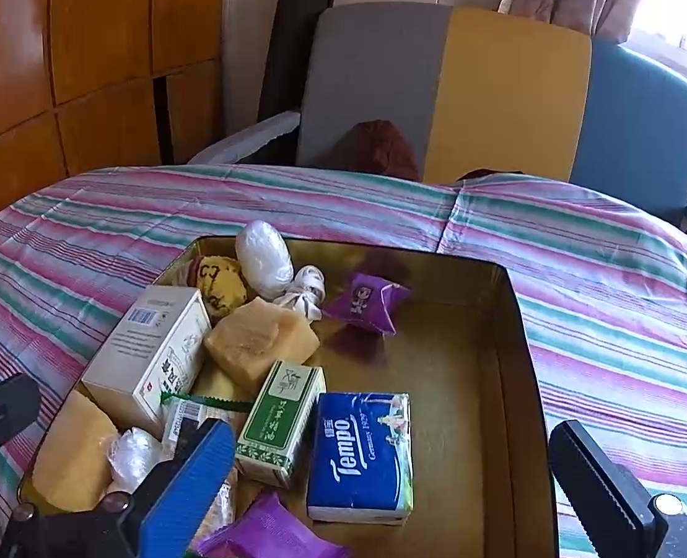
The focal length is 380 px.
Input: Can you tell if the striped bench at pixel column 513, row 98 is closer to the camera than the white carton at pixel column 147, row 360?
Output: Nope
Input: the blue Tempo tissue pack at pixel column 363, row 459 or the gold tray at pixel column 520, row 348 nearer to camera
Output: blue Tempo tissue pack
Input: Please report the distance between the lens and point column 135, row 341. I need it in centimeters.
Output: 21.9
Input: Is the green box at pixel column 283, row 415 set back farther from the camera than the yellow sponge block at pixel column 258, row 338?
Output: Nope
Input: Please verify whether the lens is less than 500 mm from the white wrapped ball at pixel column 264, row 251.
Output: Yep
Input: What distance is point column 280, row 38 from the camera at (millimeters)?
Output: 1013
